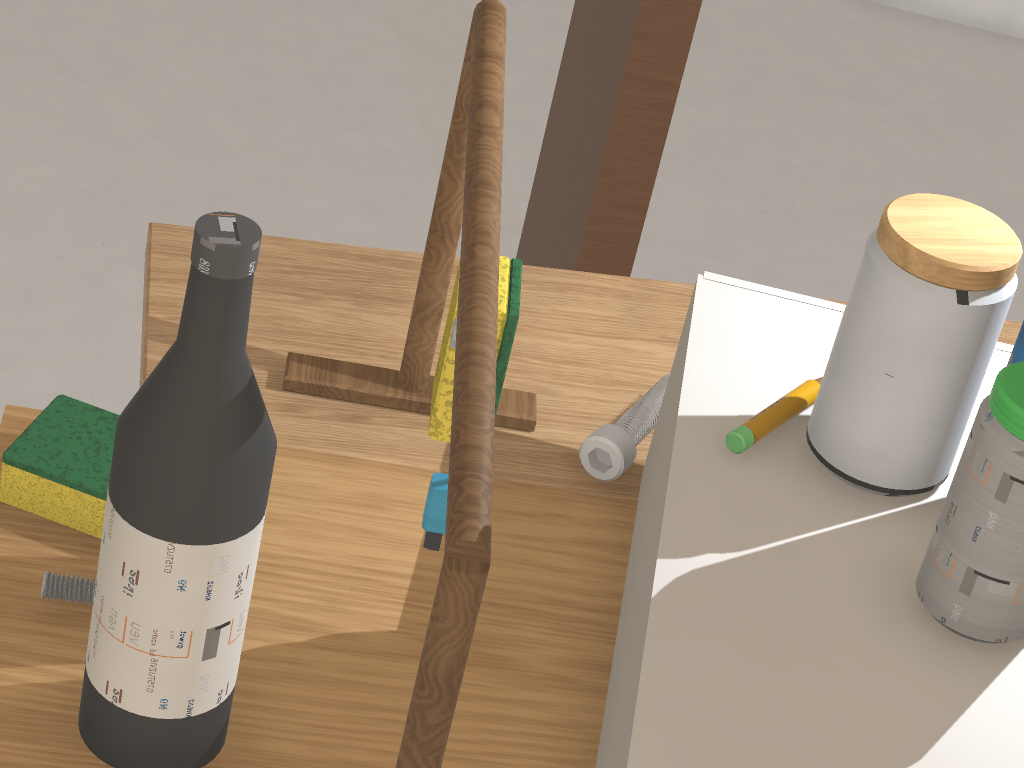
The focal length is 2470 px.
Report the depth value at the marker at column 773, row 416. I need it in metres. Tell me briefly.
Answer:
Maybe 1.33 m.
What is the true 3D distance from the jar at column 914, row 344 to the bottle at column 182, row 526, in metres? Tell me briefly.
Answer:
Just about 0.38 m.
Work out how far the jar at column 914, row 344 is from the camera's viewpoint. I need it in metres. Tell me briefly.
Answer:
1.25 m, roughly.
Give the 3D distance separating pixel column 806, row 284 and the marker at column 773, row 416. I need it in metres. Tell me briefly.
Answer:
About 2.20 m, straight-line.
